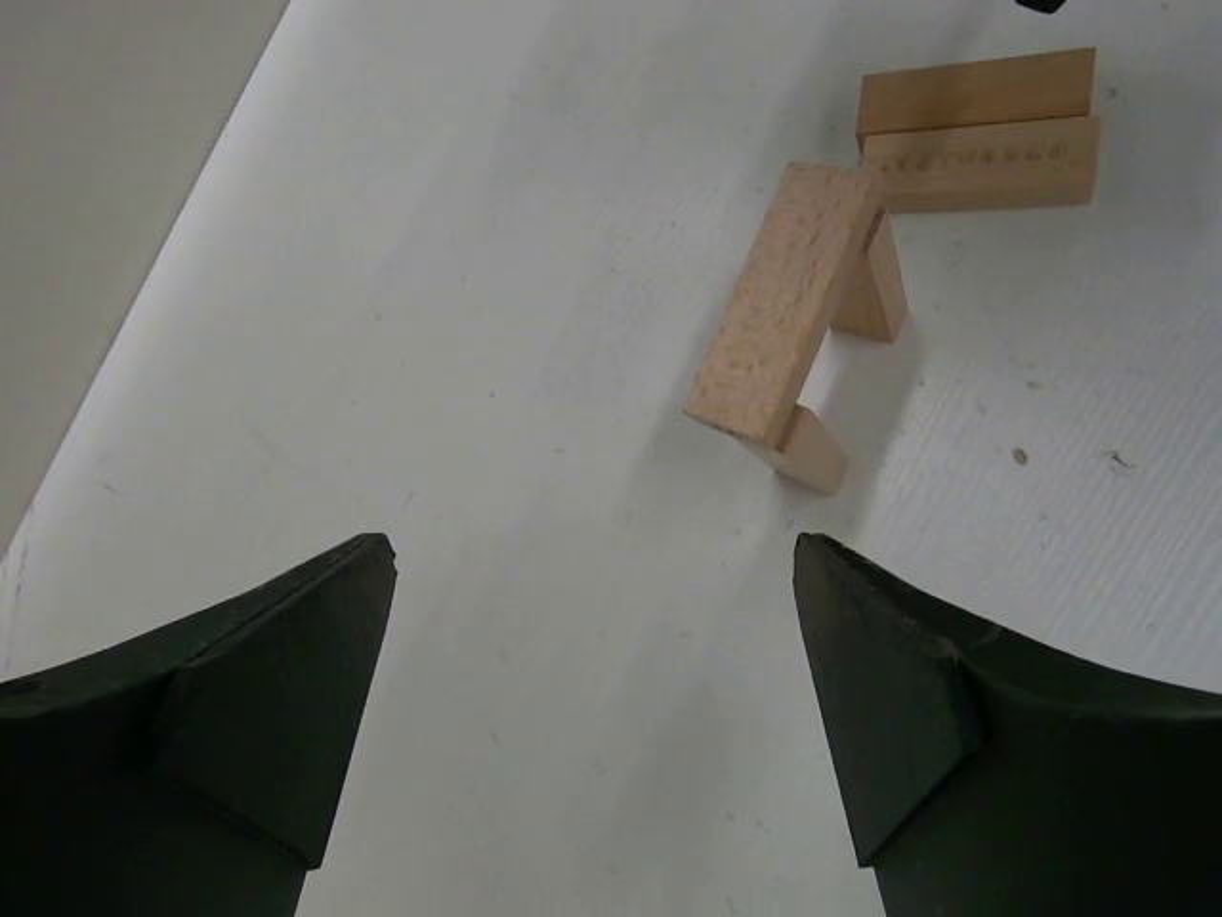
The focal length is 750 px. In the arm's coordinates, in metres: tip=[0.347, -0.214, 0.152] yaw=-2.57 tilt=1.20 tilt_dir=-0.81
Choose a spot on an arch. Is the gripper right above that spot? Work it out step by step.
Arch: at (787, 306)
Where the gripper would land: (769, 602)
Error right in the image ≈ 0.034 m
Error up in the image ≈ 0.067 m
Image right, in the arm's axes = (cos(yaw), sin(yaw)) = (cos(-2.57), sin(-2.57)) = (-0.841, -0.541)
Image up, in the arm's axes = (-sin(yaw), cos(yaw)) = (0.541, -0.841)
Move = error right * image right + error up * image up = 0.034 * (-0.841, -0.541) + 0.067 * (0.541, -0.841) = (0.008, -0.075) m
New position = tip + move = (0.347, -0.214) + (0.008, -0.075) = (0.355, -0.289) m
Length of the move = sqrt(0.008^2 + (-0.075)^2) = 0.075 m
Lined up (within 0.02 m)? 0.075 >= 0.02, so no
